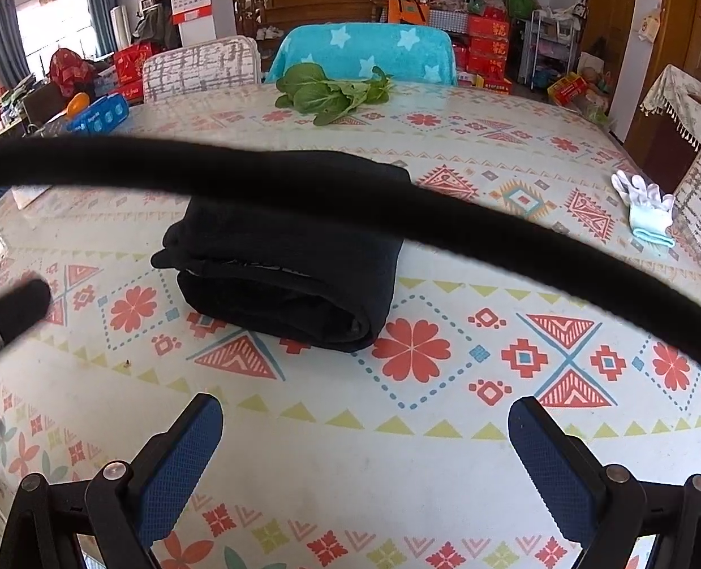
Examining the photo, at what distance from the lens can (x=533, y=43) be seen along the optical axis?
265.1cm

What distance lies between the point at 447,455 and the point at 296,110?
54.9cm

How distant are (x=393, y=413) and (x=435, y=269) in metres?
0.13

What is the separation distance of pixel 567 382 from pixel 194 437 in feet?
0.75

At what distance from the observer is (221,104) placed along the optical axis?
1.994 feet

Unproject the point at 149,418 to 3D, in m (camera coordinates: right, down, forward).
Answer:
(-0.138, 0.090, 0.196)

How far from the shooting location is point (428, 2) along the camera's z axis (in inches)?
81.97

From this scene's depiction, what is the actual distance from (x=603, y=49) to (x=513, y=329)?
12.891 ft

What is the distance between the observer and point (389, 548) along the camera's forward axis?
0.14 metres

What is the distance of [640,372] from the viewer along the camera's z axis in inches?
7.81

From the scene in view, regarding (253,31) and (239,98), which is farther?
(253,31)

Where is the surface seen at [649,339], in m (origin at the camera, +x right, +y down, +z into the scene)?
(0.260, 0.045, 0.217)

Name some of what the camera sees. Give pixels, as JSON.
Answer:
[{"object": "black cable", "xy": [371, 202]}]

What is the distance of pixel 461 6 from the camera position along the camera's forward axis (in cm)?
207.2

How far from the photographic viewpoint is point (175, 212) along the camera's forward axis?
351 mm

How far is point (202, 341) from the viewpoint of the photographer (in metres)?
0.24

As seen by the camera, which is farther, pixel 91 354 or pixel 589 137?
pixel 589 137

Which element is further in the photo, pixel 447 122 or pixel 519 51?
pixel 519 51
